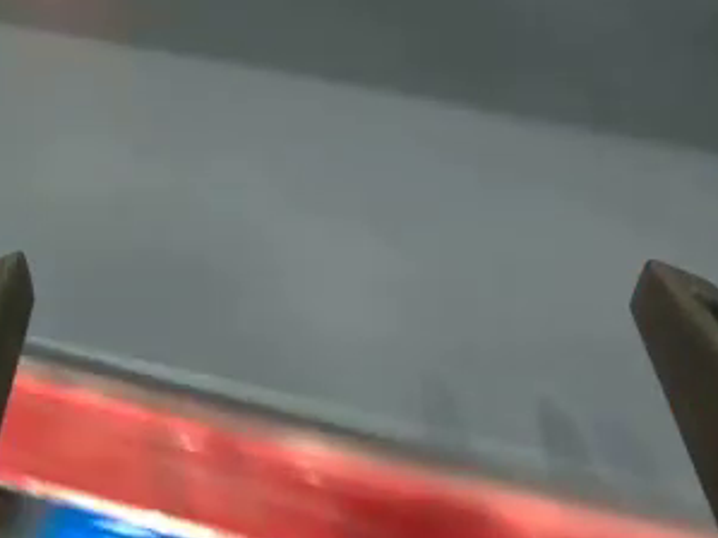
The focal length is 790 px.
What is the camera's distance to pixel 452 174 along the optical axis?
310 millimetres

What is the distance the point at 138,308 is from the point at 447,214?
118 millimetres

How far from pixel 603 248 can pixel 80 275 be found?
18.5 centimetres

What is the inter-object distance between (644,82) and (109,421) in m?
0.262

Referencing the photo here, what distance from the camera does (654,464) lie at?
23.6cm

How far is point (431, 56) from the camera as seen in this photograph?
1.162ft

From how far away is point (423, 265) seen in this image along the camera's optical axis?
27.9 cm

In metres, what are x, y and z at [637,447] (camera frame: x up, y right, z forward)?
(-0.054, 0.082, 0.240)

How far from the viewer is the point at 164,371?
0.241 metres

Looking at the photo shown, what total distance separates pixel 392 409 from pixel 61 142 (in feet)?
0.554

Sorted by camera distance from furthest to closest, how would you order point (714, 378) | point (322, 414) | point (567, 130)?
point (567, 130), point (322, 414), point (714, 378)

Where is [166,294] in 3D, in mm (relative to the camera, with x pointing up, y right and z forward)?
(-9, -65, 260)

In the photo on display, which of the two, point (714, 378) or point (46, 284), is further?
point (46, 284)

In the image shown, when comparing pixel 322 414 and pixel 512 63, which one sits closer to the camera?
pixel 322 414

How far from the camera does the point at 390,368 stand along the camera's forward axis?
25.0cm

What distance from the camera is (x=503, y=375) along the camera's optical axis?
0.831ft

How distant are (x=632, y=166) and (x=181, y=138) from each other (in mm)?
178

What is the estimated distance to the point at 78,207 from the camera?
281 mm

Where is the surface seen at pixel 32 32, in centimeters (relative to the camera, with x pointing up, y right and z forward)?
(10.5, -14.5, 34.0)

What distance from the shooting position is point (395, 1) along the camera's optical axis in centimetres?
37.7

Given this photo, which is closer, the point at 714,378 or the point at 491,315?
the point at 714,378

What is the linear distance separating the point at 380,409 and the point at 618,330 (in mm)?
88

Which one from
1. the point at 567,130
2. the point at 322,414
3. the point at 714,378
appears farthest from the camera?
the point at 567,130
